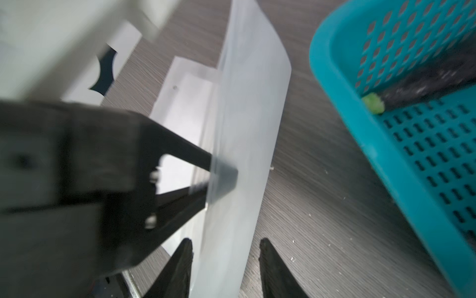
Query: If the smeared eggplant at (425, 89) gets towed away from the middle of the image, which side goes last, left or right?
Result: left
Query: Where would the teal basket at (375, 38) land, bottom or top, once the image is given a quarter-turn clockwise?
Result: bottom
